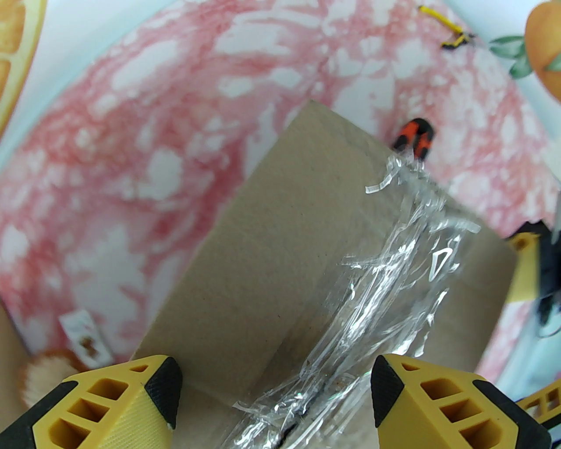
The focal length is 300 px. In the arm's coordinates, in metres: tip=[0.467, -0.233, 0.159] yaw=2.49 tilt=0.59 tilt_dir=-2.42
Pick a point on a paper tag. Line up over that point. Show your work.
Paper tag: at (80, 329)
Spot straight below the gripper: (255, 356)
Offset right in the image ≈ -0.148 m
Offset up in the image ≈ -0.038 m (as if seen from straight overhead; perspective puts the point's pixel above the landing spot)
Image right, in the arm's axes = (cos(yaw), sin(yaw)) = (cos(2.49), sin(2.49)) = (-0.795, 0.606)
Image up, in the arm's axes = (-sin(yaw), cos(yaw)) = (-0.606, -0.795)
Move = offset right · image right + offset up · image up = -0.148 · (-0.795, 0.606) + (-0.038) · (-0.606, -0.795) = (0.141, -0.059) m
New position = tip + move = (0.467, -0.233) + (0.141, -0.059) = (0.608, -0.292) m
Length of the move = √(0.141² + (-0.059)²) = 0.153 m
Already lined up (within 0.02 m)? 0.153 ≥ 0.02, so no
